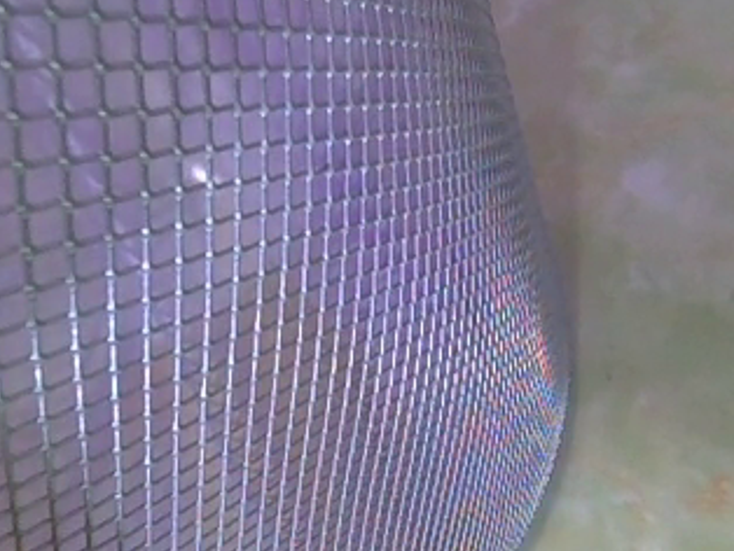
Query: How much distance lies between the surface at (697, 297) and the surface at (709, 365), point to point? Measure in m. Reply in plain English.
Result: Best guess: 0.023m.
Query: How much distance lies between the surface at (601, 528) and the surface at (569, 5), point to point? Measure in m. Reply in plain English.
Result: Best guess: 0.198m.
Query: How much distance lies between the surface at (622, 486) and the surface at (566, 87), point to point? Measure in m. Reply in plain English.
Result: Best guess: 0.148m.
Query: i need the depth for the surface at (697, 297)
Measure in m. Reply in plain English.
Result: Around 0.279m.
Query: Is the surface at (566, 87) or the surface at (622, 486) the nearer one? Reply in plain English.
Result: The surface at (622, 486) is the nearer one.
